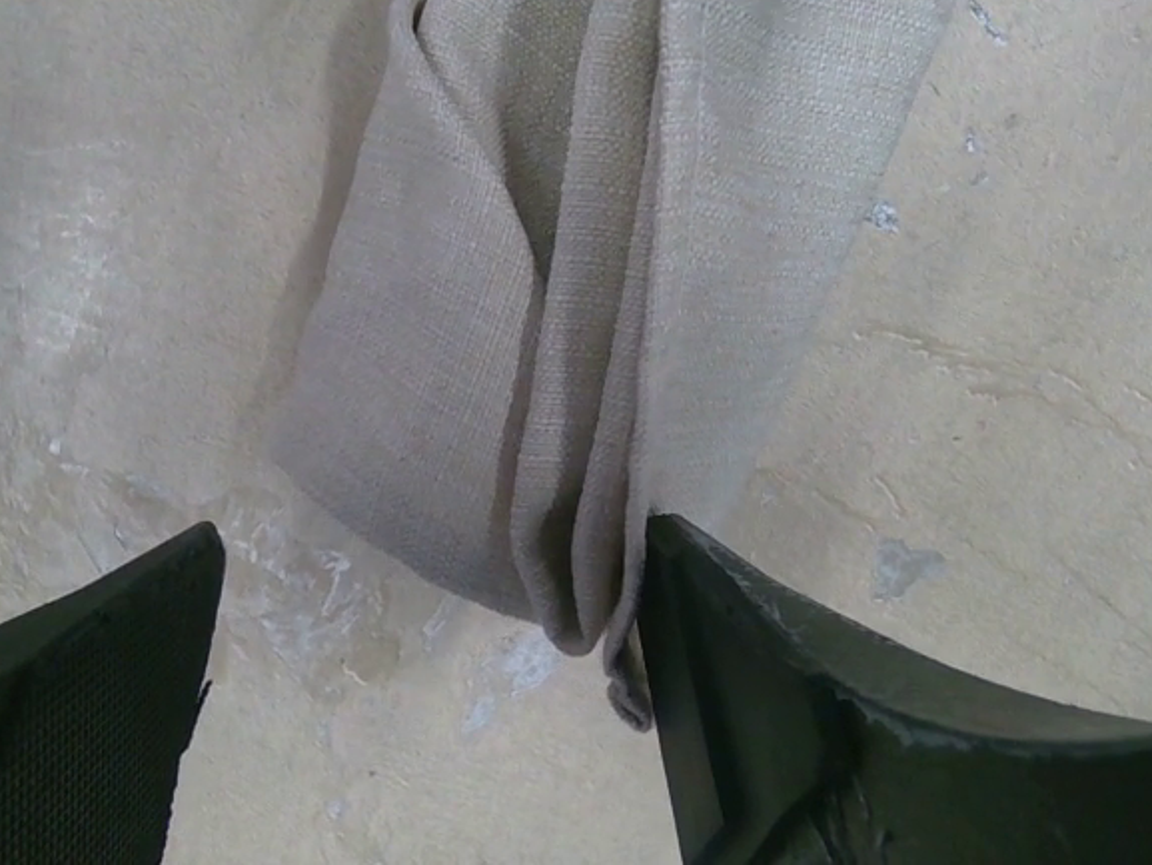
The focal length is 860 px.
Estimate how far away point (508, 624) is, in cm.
19.7
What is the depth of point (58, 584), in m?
0.181
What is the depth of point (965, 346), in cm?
18.9
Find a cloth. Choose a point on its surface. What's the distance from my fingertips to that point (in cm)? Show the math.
Where the fingertips would meet: at (441, 539), depth ≈ 14.8 cm
Cloth: at (657, 64), depth ≈ 12.7 cm
Forward = object depth - fingertip depth = 12.7 - 14.8 = -2.1 cm
Right of the fingertips ≈ 3.3 cm
Down from the fingertips ≈ -7.4 cm
Total distance = √(forward² + right² + down²) = √((-2.1)² + 3.3² + (-7.4)²) = 8.4 cm
